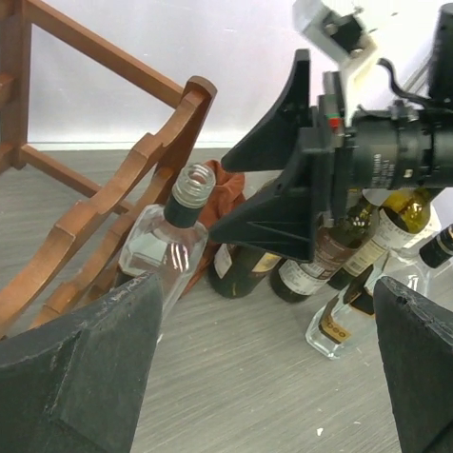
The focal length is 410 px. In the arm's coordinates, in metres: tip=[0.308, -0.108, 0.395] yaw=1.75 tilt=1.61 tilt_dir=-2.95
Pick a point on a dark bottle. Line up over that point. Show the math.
Dark bottle: pixel (299, 278)
Where the gripper would land: below the image
Offset right in the image ≈ 0.186 m
Offset up in the image ≈ 0.261 m
Image right, in the arm's axes = (cos(yaw), sin(yaw)) = (cos(1.75), sin(1.75)) = (-0.178, 0.984)
Image up, in the arm's axes = (-sin(yaw), cos(yaw)) = (-0.984, -0.178)
Move = offset right * image right + offset up * image up = 0.186 * (-0.178, 0.984) + 0.261 * (-0.984, -0.178) = (-0.290, 0.137) m
Target = tip + move = (0.308, -0.108) + (-0.290, 0.137) = (0.018, 0.029) m
Distance to move = sqrt((-0.290)^2 + 0.137^2) = 0.321 m
Lined up before the move (within 0.02 m)? 0.321 >= 0.02, so no
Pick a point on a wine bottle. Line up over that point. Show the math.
Wine bottle: pixel (165, 245)
Where the gripper would land: below the image
Offset right in the image ≈ -0.021 m
Offset up in the image ≈ 0.144 m
Image right, in the arm's axes = (cos(yaw), sin(yaw)) = (cos(1.75), sin(1.75)) = (-0.178, 0.984)
Image up, in the arm's axes = (-sin(yaw), cos(yaw)) = (-0.984, -0.178)
Move = offset right * image right + offset up * image up = -0.021 * (-0.178, 0.984) + 0.144 * (-0.984, -0.178) = (-0.138, -0.046) m
Target = tip + move = (0.308, -0.108) + (-0.138, -0.046) = (0.170, -0.154) m
Distance to move = sqrt((-0.138)^2 + (-0.046)^2) = 0.145 m
Lined up before the move (within 0.02 m)? 0.145 >= 0.02, so no
